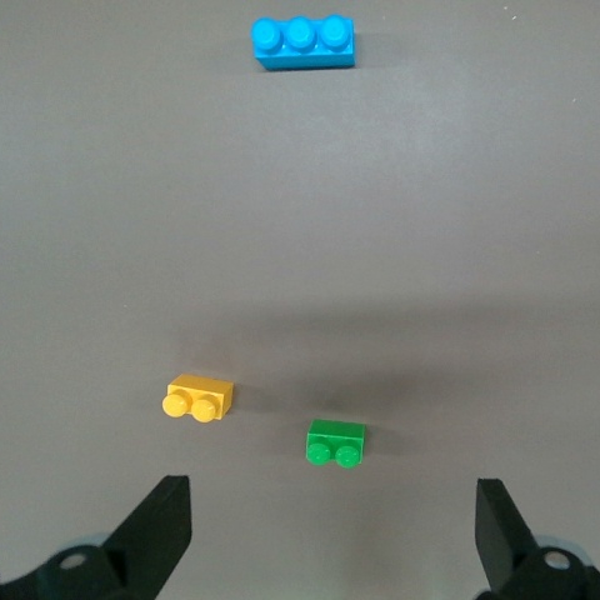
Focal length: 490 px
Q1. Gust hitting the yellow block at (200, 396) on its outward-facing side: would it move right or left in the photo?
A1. right

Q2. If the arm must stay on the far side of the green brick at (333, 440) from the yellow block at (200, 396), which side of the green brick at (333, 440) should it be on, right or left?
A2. right

